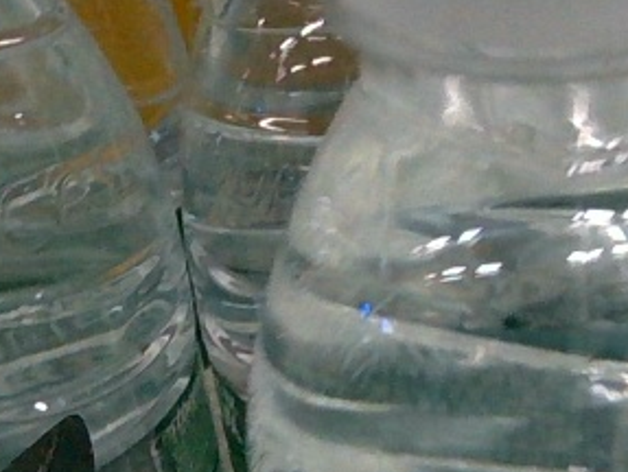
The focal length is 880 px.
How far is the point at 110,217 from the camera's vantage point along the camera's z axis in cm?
14.1

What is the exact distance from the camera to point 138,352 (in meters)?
0.154

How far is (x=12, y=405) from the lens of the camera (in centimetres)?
14.6

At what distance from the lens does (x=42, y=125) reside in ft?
0.418

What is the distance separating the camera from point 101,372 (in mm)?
150

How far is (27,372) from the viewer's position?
0.473ft

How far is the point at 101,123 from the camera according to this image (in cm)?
13.4

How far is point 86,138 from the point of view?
13.2 centimetres

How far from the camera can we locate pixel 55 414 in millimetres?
149
